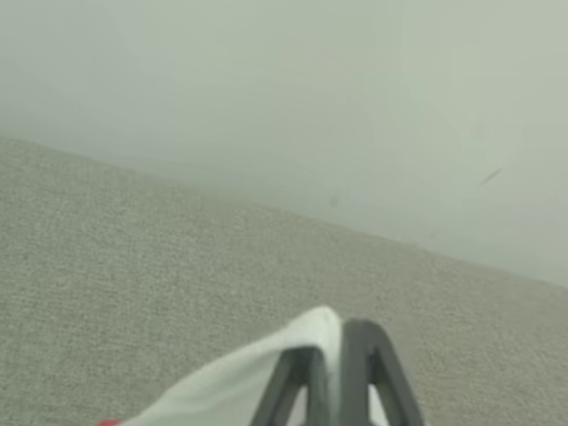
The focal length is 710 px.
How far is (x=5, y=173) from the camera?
13.68 inches

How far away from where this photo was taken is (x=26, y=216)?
1.046ft

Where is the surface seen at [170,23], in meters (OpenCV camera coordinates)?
(-0.077, -0.128, 0.496)

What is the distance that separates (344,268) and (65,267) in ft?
0.481

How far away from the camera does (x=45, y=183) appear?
0.353m

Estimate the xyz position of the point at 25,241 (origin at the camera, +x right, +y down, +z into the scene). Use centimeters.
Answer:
(-10.8, 1.2, 30.2)

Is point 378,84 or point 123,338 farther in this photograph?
point 378,84

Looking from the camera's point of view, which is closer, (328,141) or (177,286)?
(177,286)

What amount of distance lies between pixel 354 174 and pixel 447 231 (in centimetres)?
10.5

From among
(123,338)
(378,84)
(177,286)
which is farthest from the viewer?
(378,84)

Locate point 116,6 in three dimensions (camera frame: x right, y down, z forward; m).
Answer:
(-0.110, -0.136, 0.487)

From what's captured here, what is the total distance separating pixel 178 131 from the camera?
544mm

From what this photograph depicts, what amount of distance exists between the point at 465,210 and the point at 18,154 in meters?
0.373

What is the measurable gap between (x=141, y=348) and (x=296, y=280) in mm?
101

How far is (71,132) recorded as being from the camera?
537 mm

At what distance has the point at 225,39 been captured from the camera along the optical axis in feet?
1.656

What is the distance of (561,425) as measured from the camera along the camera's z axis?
1.088ft

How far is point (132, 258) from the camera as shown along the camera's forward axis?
1.036ft

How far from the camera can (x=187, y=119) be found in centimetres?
53.8

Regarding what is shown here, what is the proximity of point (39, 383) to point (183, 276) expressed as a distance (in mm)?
90

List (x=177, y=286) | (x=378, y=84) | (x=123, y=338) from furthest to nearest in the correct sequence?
(x=378, y=84) → (x=177, y=286) → (x=123, y=338)

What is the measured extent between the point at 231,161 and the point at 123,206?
211 mm
